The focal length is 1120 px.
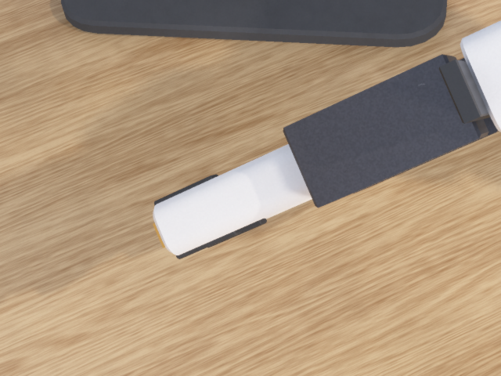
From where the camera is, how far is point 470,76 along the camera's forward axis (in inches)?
13.35

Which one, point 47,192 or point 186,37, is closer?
point 47,192

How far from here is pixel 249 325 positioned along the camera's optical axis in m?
0.513

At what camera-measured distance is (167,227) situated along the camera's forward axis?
404 millimetres

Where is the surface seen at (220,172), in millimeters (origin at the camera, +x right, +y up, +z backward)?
(-15, 8, -568)

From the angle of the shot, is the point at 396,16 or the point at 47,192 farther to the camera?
the point at 396,16

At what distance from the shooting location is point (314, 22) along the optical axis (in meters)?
0.614

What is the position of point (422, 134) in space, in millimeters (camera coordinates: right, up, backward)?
(55, 17, -361)

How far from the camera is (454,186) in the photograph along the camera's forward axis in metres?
0.550

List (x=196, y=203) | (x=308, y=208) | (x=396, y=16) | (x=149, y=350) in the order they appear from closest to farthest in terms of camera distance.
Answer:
(x=196, y=203), (x=149, y=350), (x=308, y=208), (x=396, y=16)

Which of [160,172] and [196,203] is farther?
[160,172]

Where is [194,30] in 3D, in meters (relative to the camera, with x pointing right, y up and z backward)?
(-0.031, 0.087, -0.621)

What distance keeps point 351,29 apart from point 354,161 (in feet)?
0.828

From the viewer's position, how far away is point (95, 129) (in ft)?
1.946

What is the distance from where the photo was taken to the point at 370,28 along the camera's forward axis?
60.7 cm

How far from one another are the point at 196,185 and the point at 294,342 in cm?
12.8

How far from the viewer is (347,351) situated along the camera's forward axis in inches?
19.70

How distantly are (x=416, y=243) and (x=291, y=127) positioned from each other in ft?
0.581

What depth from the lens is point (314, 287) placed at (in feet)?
1.713

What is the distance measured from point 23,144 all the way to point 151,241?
0.320 feet

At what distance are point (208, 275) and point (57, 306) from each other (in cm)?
7.3

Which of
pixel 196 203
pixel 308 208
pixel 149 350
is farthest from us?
pixel 308 208

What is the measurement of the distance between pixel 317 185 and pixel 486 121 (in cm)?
7.4
